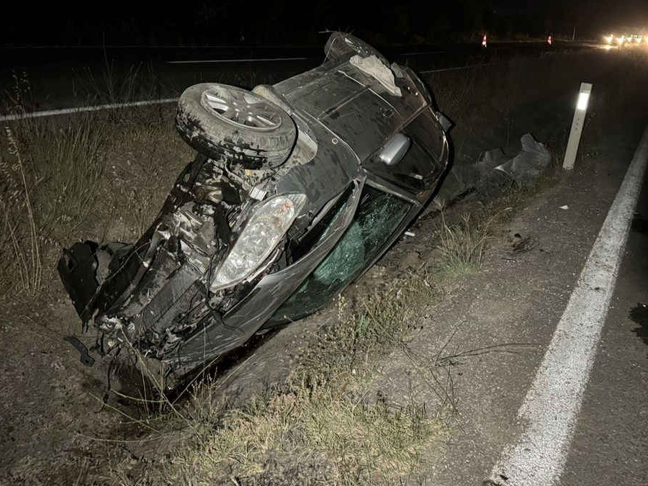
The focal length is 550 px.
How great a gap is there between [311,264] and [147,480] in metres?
1.32

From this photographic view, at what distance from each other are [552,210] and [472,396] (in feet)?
10.5

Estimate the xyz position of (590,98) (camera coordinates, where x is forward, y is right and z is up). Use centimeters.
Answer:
(1198, 574, 312)

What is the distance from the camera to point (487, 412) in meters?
2.70

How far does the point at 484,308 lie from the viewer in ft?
11.8

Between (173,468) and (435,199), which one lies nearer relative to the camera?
(173,468)

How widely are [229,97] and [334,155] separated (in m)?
0.67

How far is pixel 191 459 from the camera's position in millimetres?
2490

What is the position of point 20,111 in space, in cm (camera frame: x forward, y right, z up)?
(557, -307, 132)

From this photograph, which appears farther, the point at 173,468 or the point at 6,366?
the point at 6,366

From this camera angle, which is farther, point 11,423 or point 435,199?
point 435,199

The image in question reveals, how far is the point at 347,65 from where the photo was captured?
4.17m

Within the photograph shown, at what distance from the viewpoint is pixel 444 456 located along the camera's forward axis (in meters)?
2.44

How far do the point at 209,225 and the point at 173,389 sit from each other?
131cm

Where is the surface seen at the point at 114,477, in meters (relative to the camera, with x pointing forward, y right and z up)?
(2.69, -1.02, -1.14)

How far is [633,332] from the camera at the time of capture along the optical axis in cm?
342

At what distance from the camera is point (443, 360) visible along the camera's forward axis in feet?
10.0

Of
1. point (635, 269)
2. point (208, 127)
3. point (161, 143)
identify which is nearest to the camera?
point (208, 127)

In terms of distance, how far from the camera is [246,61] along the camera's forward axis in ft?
40.8

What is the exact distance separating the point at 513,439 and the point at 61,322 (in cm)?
325

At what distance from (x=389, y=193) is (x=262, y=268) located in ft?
3.58

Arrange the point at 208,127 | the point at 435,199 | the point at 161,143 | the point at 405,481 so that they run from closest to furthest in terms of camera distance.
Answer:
the point at 405,481
the point at 208,127
the point at 161,143
the point at 435,199

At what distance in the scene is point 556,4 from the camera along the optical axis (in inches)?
2710
